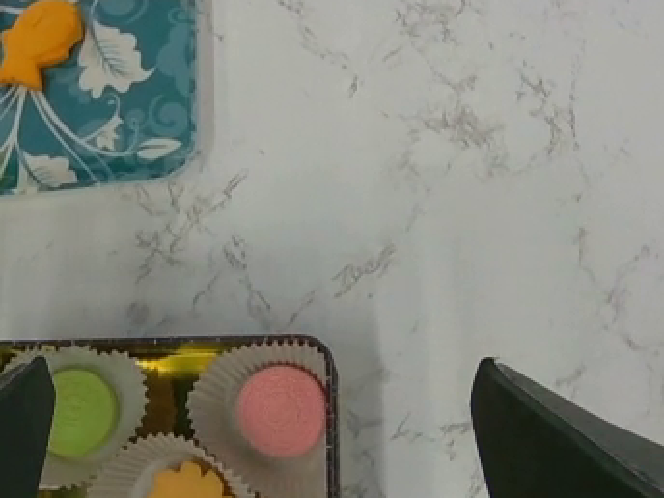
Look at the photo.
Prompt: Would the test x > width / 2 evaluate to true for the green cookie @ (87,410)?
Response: No.

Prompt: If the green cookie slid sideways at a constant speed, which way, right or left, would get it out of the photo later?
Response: Right.

